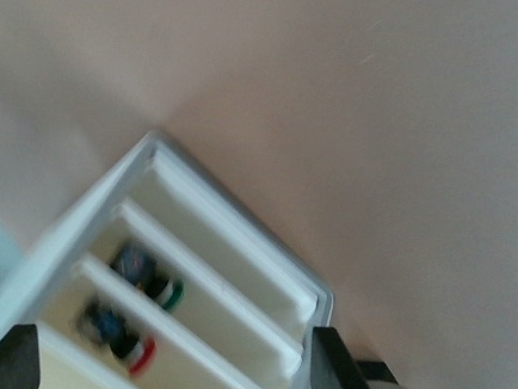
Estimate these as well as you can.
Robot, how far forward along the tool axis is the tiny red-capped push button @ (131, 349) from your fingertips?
10.1 inches
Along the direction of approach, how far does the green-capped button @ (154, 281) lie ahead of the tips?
11.9 inches
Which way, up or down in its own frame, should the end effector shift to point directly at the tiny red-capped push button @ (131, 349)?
down
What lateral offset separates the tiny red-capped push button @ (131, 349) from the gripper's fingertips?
2.3 inches left
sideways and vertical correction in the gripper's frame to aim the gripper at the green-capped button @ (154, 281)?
1.6 inches left, 2.8 inches down
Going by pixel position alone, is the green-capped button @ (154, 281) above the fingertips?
yes
